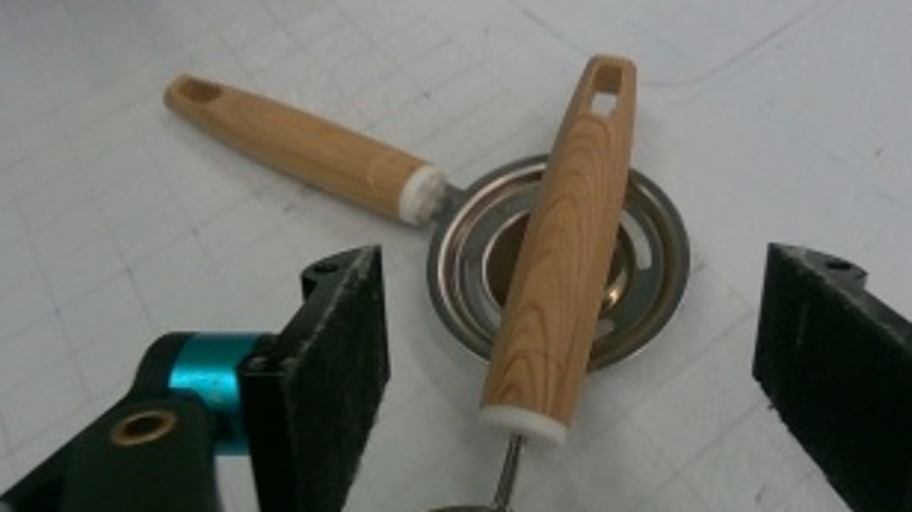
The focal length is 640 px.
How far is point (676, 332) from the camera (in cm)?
17.5
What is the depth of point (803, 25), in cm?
23.3
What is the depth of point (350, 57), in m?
0.252
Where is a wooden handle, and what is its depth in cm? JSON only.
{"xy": [543, 344], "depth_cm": 14.3}
